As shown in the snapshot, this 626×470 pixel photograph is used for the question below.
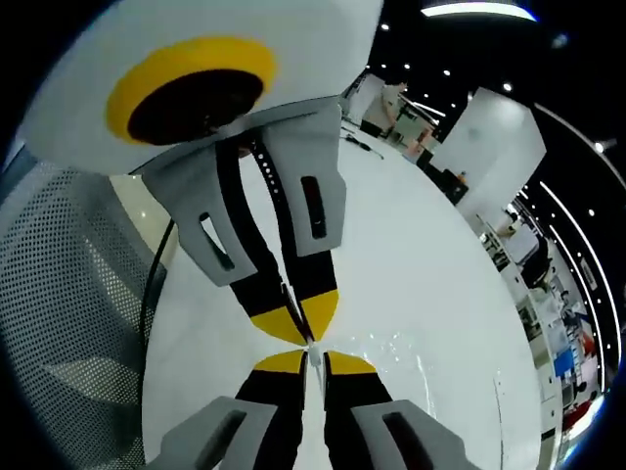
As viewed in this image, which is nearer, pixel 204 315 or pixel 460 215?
pixel 204 315

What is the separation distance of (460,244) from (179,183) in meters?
0.819

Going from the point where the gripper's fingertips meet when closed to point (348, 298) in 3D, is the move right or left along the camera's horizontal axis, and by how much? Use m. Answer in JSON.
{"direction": "right", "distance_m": 0.033}

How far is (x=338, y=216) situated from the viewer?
0.088 m

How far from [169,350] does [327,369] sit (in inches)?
5.61

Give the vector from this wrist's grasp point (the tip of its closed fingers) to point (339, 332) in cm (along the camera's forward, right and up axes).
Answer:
(8.8, 1.7, -3.9)

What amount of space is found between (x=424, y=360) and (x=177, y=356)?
0.982 feet

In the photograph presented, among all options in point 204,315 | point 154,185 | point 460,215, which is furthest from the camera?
point 460,215

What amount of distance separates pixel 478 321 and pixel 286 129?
21.68 inches

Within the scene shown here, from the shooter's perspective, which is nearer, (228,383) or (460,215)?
(228,383)

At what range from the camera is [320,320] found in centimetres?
11.5

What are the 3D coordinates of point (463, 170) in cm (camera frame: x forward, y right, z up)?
(178.5, 170.6, 88.2)

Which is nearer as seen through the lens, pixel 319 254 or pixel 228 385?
pixel 319 254

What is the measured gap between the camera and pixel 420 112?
3.623 meters

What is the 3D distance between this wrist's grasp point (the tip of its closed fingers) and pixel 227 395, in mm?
107

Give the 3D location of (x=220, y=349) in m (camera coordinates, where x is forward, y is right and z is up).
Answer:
(0.153, -0.083, -0.090)

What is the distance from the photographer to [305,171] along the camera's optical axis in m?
0.074

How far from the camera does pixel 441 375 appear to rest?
221 mm

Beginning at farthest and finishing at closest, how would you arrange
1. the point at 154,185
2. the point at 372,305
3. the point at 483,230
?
the point at 483,230 > the point at 372,305 > the point at 154,185

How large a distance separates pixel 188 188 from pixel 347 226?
0.315 meters

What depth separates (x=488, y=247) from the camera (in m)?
2.790

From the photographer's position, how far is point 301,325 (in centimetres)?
11.9

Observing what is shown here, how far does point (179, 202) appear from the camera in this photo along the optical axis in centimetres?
6.8

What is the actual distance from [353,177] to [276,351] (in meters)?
0.493

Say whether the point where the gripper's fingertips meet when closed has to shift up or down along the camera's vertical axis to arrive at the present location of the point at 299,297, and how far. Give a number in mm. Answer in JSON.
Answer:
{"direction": "up", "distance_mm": 29}

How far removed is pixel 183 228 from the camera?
75 millimetres

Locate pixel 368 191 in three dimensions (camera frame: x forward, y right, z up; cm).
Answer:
(51.9, 14.3, 14.9)
